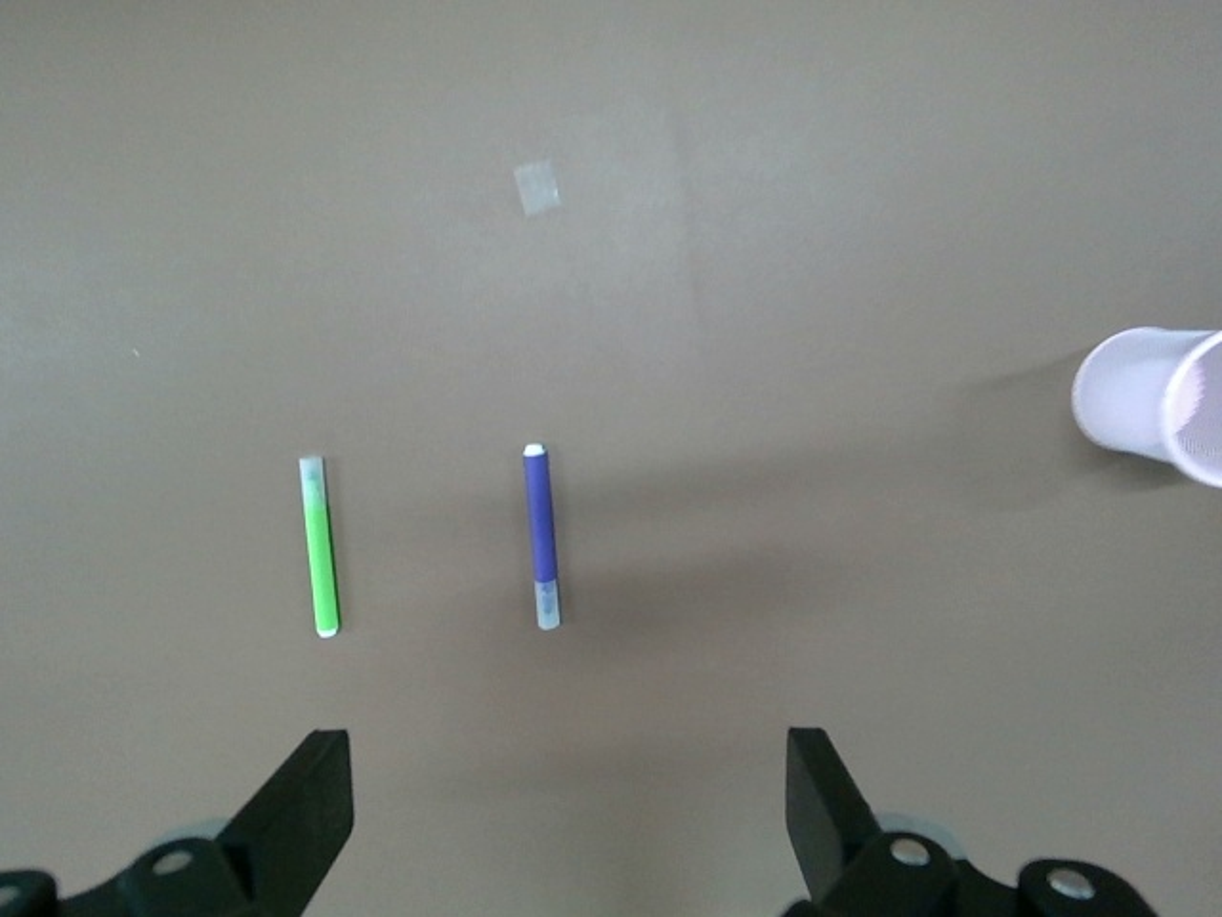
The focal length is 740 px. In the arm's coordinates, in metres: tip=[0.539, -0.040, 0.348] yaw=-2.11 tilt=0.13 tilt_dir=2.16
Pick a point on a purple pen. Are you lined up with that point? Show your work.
Purple pen: pixel (541, 537)
Spot straight below the gripper: (631, 449)
Offset right in the image ~ -0.064 m
Offset up in the image ~ -0.061 m
Image right, in the arm's axes = (cos(yaw), sin(yaw)) = (cos(-2.11), sin(-2.11)) = (-0.513, -0.858)
Image up, in the arm's axes = (-sin(yaw), cos(yaw)) = (0.858, -0.513)
Move = offset right * image right + offset up * image up = -0.064 * (-0.513, -0.858) + (-0.061) * (0.858, -0.513) = (-0.020, 0.086) m
Goal = tip + move = (0.539, -0.040) + (-0.020, 0.086) = (0.519, 0.046) m
Length of the move = sqrt((-0.020)**2 + 0.086**2) = 0.088 m
Lined up (within 0.02 m)? 0.088 >= 0.02, so no
